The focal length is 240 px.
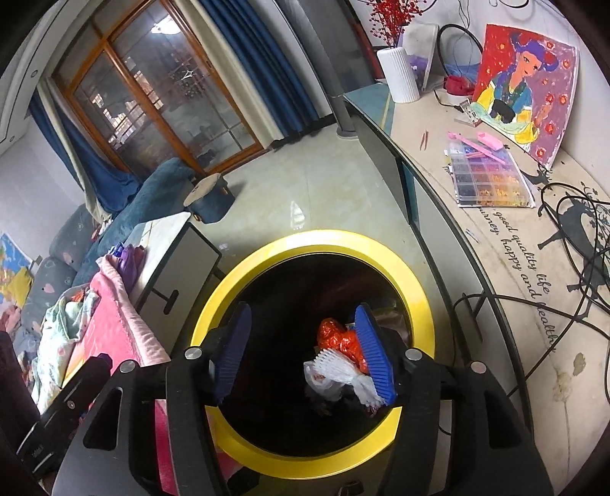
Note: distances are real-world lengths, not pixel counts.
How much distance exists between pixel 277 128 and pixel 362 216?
1172mm

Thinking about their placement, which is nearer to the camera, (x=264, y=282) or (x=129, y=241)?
(x=264, y=282)

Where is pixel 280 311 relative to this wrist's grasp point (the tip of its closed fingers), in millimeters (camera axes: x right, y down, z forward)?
(-36, 57, 218)

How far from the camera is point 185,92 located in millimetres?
1654

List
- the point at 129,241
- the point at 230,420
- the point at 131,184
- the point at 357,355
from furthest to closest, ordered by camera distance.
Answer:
the point at 131,184, the point at 129,241, the point at 357,355, the point at 230,420

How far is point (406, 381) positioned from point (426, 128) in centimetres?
59.7

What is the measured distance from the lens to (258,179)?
1.706 metres

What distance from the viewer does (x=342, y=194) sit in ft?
3.797

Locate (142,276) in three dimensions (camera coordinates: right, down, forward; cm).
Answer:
(-57.0, 9.1, 68.5)

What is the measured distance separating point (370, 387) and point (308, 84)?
1972 millimetres

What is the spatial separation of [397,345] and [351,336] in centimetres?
28.7

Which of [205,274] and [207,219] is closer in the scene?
[205,274]

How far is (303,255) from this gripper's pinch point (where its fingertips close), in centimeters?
16.3

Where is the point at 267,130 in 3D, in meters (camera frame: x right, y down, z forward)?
(-0.293, -0.994, 1.754)

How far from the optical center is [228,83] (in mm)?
1380

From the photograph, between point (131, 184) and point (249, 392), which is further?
point (131, 184)

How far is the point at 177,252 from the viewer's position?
0.783 metres

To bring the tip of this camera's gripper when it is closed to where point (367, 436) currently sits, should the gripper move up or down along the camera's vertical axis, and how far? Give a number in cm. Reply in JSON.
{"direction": "down", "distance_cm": 10.5}

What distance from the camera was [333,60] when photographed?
108.8 centimetres

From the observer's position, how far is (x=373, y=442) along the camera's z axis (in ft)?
0.404

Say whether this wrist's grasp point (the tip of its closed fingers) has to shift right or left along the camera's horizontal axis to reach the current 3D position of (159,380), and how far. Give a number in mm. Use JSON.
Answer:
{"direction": "left", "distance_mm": 51}

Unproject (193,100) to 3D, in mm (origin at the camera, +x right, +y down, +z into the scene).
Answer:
(-1056, -1439, 1736)

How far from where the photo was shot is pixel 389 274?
21.3 centimetres

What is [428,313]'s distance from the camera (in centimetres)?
16.5

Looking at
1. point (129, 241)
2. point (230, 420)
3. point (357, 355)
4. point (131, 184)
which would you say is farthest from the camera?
point (131, 184)

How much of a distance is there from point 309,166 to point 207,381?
154.1 cm

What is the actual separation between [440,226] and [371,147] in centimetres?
55.1
